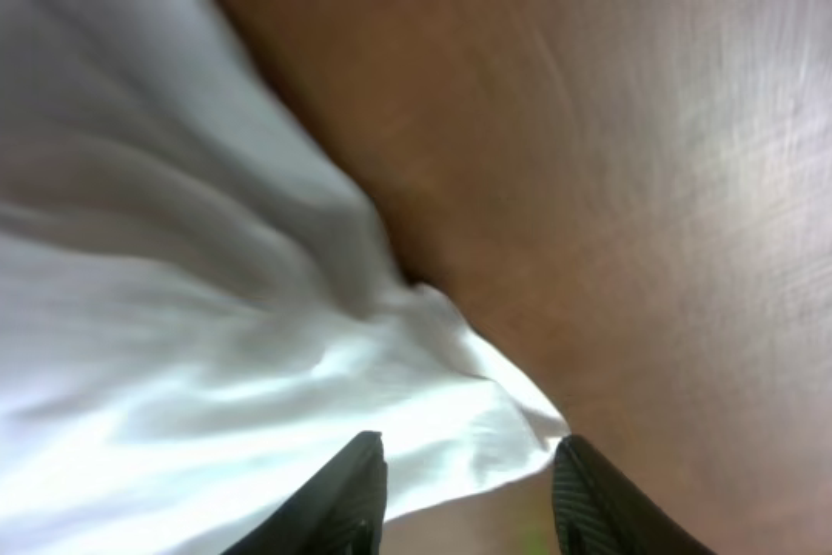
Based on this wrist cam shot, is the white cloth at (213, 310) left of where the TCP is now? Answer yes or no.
Yes
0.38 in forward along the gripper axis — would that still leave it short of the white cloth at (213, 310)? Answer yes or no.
Yes
